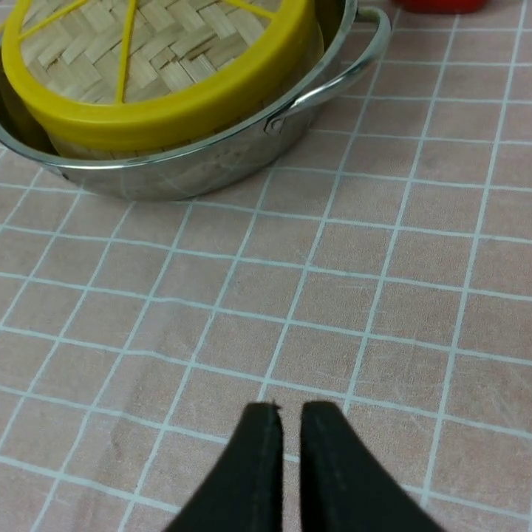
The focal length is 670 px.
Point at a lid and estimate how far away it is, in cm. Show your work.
Pixel: (135, 72)
Opposite edges: (7, 75), (287, 75)
Size in pixels = 287 - 7 = 280 px
True size ≈ 19.2 cm
Depth = focal length · true size / size in pixels = 670 · 19.2 / 280 = 45.9 cm
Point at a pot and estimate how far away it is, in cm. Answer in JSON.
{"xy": [191, 171], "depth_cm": 41.9}
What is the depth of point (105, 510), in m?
0.355
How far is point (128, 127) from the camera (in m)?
0.416
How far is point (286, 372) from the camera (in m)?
0.378
